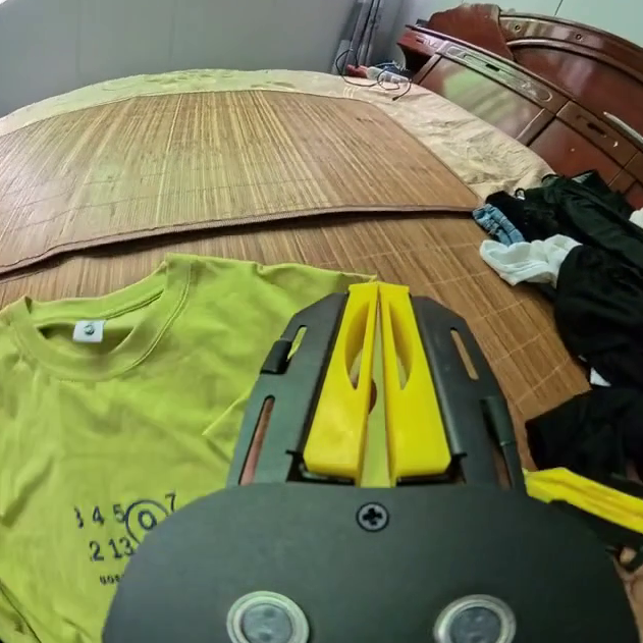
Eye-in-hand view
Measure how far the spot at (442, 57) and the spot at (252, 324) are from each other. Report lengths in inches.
53.0 inches
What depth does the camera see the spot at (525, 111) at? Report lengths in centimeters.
60.9 centimeters
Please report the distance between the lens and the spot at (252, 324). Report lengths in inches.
10.5 inches
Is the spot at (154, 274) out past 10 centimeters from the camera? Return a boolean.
true
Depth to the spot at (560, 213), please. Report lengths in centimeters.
38.8 centimeters
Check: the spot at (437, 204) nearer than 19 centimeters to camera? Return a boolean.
false
